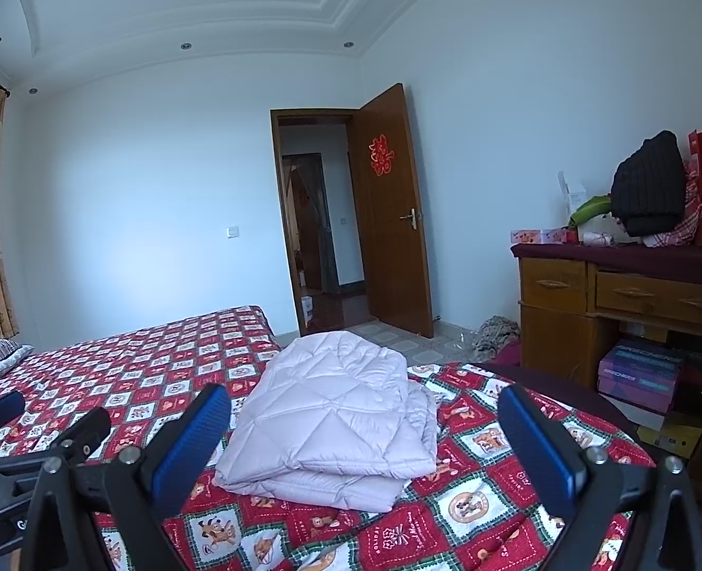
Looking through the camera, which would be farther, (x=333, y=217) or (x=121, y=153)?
(x=333, y=217)

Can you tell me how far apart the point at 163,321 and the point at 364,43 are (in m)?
2.962

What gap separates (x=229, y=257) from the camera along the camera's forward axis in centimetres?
240.5

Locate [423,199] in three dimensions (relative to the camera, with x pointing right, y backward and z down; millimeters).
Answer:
(526, -2279, -634)

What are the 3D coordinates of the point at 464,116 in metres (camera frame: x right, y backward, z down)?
(0.687, -1.714, -1.050)

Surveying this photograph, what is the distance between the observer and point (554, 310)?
920mm

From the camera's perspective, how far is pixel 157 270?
214.8cm

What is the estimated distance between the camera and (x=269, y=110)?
2.385 meters

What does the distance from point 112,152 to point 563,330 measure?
2985mm

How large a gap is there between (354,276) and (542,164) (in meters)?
3.481

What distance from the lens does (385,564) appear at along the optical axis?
0.211m

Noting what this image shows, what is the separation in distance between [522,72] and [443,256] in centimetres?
136.3

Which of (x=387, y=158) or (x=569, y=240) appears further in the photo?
(x=387, y=158)

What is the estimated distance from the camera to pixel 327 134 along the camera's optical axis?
10.841 ft

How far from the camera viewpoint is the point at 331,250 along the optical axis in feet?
14.612

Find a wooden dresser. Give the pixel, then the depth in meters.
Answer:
[633,303], 0.648 meters

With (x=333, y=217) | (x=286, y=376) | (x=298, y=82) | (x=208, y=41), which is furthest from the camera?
(x=333, y=217)

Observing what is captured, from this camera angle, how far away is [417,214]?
2.256 m

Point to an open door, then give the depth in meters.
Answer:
(391, 209), 2.536 meters
